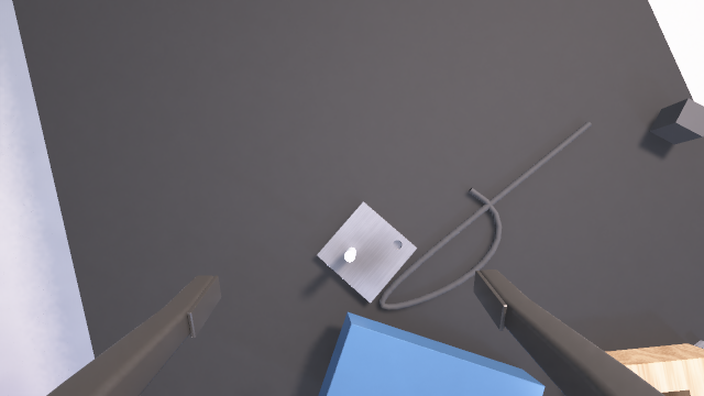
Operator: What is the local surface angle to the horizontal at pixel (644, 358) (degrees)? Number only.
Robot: 89
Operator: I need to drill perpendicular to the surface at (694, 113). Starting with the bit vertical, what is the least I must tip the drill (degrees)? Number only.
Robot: 0
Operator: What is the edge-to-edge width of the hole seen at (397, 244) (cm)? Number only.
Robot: 0.9
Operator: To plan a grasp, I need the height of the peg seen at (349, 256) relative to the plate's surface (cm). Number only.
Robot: 5.4
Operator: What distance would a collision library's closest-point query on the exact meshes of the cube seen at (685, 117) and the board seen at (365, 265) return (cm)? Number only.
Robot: 27.3
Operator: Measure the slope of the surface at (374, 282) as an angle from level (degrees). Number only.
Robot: 0
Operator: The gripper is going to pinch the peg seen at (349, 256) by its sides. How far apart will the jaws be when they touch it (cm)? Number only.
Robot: 0.9
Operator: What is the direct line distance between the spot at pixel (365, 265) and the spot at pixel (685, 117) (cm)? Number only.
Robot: 33.9
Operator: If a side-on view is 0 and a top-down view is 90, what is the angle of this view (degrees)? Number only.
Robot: 84
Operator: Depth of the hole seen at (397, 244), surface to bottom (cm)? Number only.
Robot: 0.5
